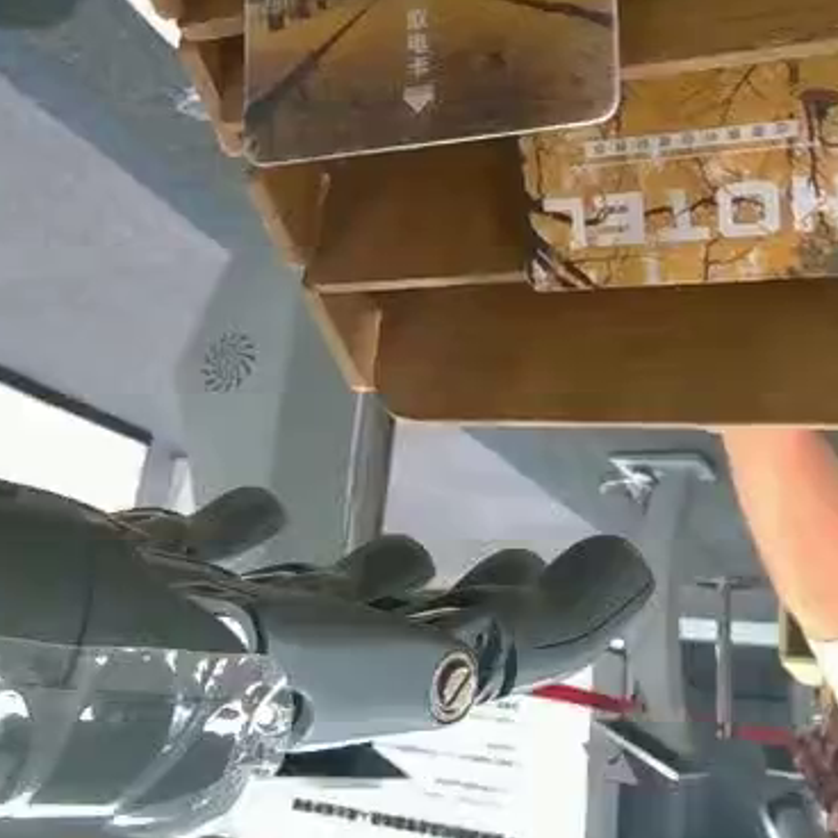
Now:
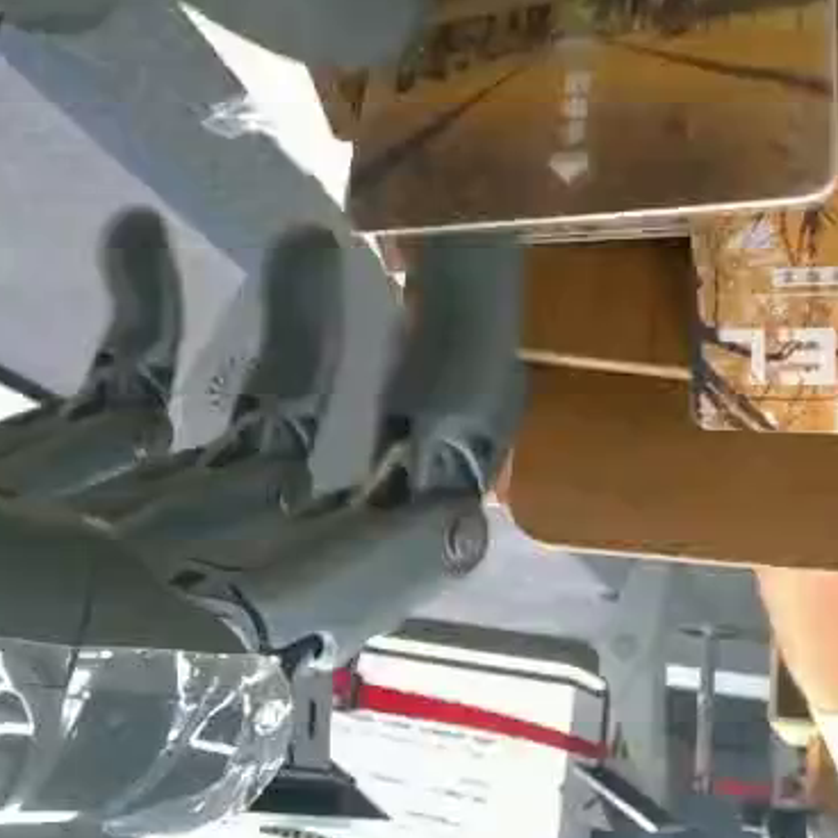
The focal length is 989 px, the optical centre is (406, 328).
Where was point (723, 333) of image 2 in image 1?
[547, 203]
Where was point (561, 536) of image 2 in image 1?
[430, 412]
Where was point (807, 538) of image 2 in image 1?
[655, 398]
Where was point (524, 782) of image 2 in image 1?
[551, 744]
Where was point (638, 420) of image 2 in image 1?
[510, 308]
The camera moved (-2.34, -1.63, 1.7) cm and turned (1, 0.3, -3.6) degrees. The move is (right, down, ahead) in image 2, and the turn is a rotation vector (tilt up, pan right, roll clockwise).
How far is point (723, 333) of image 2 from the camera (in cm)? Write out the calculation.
Same point in image 1: (547, 203)
Lens distortion: small
With the camera's turn undone = (547, 203) rotated by (-1, -0.3, 3.6) degrees = (548, 229)
Shift in x = 548 − 723 = -175 px
Pixels from centre = 548 − 406 = 142 px
Depth = (focal length × move right − pixels from centre × move ahead) ÷ shift = (989 × (-2.34) − 142 × 1.7) ÷ (-175) = (-2314.26 − 241.4) ÷ (-175) = -2555.66 ÷ (-175) = 14.6 cm
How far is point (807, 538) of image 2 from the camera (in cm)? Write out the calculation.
Same point in image 1: (655, 398)
Lens distortion: small
With the camera's turn undone = (655, 398) rotated by (-1, -0.3, 3.6) degrees = (644, 431)
Shift in x = 644 − 807 = -163 px
Pixels from centre = 644 − 406 = 238 px
Depth = (focal length × move right − pixels from centre × move ahead) ÷ shift = (989 × (-2.34) − 238 × 1.7) ÷ (-163) = (-2314.26 − 404.6) ÷ (-163) = -2718.86 ÷ (-163) = 16.7 cm
